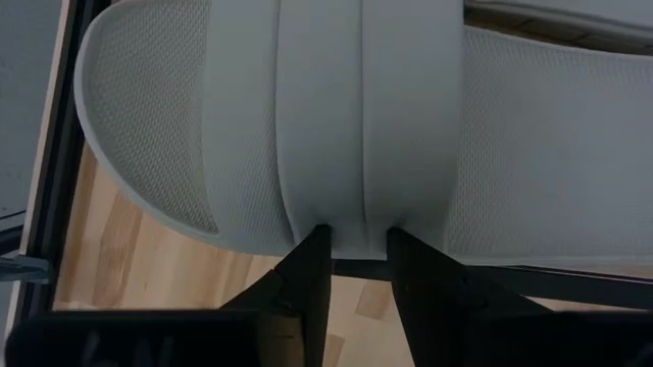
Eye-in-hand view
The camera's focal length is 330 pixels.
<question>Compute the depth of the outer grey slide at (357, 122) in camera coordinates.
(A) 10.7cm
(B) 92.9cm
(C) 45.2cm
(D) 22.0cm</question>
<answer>(A) 10.7cm</answer>
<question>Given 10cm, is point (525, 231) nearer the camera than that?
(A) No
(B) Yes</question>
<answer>(A) No</answer>
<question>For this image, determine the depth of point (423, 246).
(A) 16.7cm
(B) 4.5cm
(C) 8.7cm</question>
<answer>(C) 8.7cm</answer>
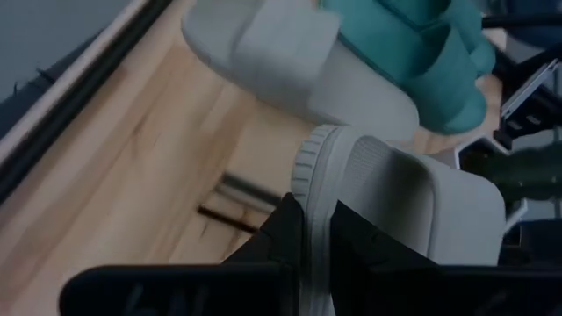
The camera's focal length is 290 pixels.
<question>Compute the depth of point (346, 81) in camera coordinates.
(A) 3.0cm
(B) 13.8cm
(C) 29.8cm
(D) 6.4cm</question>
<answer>(C) 29.8cm</answer>
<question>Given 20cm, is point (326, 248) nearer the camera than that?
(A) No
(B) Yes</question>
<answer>(B) Yes</answer>
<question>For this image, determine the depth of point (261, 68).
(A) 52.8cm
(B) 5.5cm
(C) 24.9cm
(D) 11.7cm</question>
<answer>(C) 24.9cm</answer>
